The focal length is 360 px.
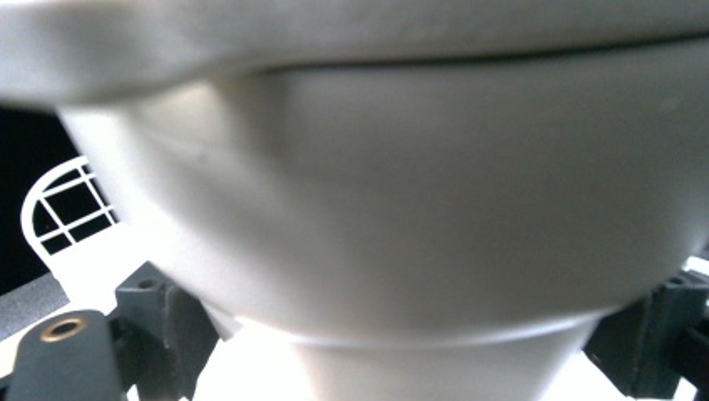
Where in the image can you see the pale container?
[402, 192]

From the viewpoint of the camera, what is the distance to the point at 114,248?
230 mm

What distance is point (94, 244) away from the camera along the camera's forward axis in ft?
0.769

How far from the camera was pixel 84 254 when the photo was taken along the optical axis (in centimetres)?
22.8

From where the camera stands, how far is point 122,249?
0.229 m
